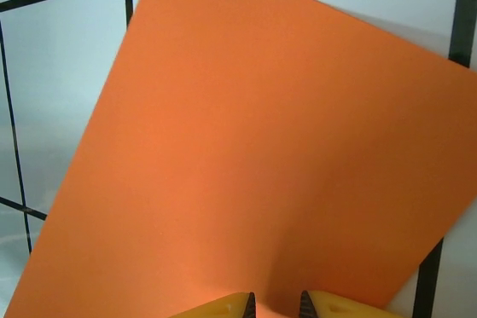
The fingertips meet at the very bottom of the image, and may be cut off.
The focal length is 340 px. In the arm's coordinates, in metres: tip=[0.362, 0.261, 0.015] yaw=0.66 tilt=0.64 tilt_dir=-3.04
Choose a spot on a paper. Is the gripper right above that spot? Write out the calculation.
Paper: pixel (273, 313)
Spot straight below the gripper: (286, 303)
Gap right in the image ≈ -0.004 m
Gap up in the image ≈ -0.004 m
Image right, in the arm's axes = (cos(yaw), sin(yaw)) = (cos(0.66), sin(0.66)) = (0.790, 0.613)
Image up, in the arm's axes = (-sin(yaw), cos(yaw)) = (-0.613, 0.790)
Move = gap right × image right + gap up × image up = -0.004 × (0.790, 0.613) + (-0.004) × (-0.613, 0.790) = (-0.001, -0.006) m
New position = tip + move = (0.362, 0.261) + (-0.001, -0.006) = (0.361, 0.255) m
Length of the move = √((-0.001)² + (-0.006)²) = 0.006 m
Lined up (within 0.02 m)? 0.006 < 0.02, so yes
